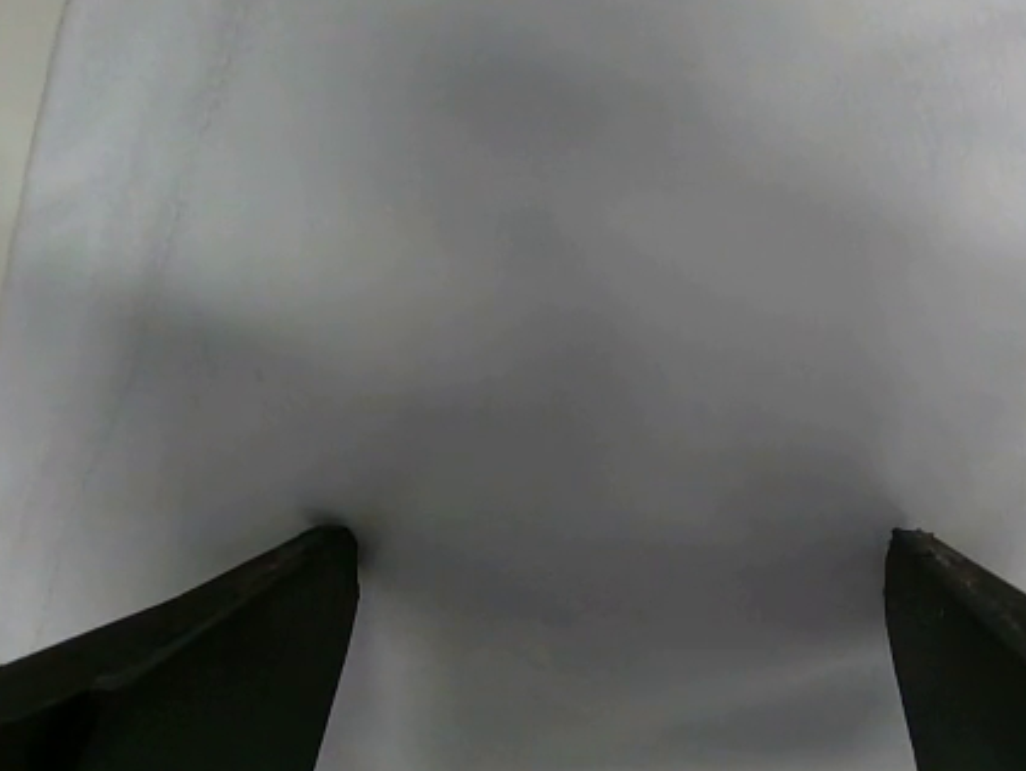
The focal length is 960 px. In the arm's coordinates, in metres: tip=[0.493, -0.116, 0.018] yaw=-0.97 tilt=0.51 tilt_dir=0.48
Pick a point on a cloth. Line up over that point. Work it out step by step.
Cloth: pixel (628, 232)
Going straight down, the gripper lands at: (615, 540)
Offset right in the picture ≈ 0.002 m
Offset up in the picture ≈ 0.049 m
Picture right, in the arm's axes = (cos(yaw), sin(yaw)) = (cos(-0.97), sin(-0.97)) = (0.565, -0.825)
Picture up, in the arm's axes = (-sin(yaw), cos(yaw)) = (0.825, 0.565)
Move = offset right × picture right + offset up × picture up = 0.002 × (0.565, -0.825) + 0.049 × (0.825, 0.565) = (0.042, 0.026) m
Target = tip + move = (0.493, -0.116) + (0.042, 0.026) = (0.535, -0.090) m
Distance to move = √(0.042² + 0.026²) = 0.049 m
Lined up already (within 0.02 m)? 0.049 ≥ 0.02, so no
